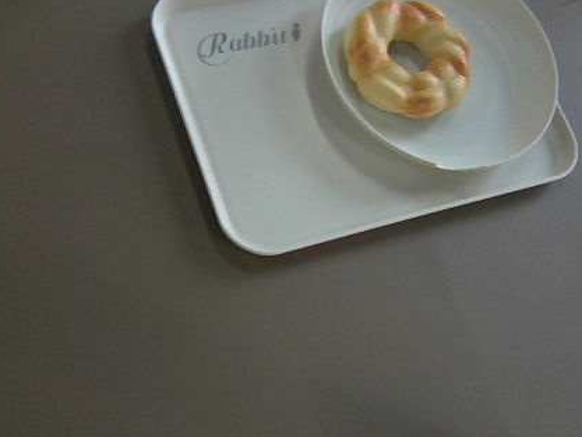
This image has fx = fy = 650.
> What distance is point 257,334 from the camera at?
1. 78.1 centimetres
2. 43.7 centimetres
2. 43.7 centimetres
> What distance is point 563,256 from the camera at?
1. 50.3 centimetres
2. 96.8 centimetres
1. 50.3 centimetres
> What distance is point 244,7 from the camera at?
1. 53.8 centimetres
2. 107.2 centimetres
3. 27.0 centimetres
1. 53.8 centimetres
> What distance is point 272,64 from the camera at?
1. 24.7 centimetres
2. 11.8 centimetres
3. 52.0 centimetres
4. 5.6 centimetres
3. 52.0 centimetres
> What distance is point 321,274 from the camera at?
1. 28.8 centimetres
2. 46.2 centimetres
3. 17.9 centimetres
2. 46.2 centimetres
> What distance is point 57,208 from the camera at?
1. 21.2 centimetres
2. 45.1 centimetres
2. 45.1 centimetres
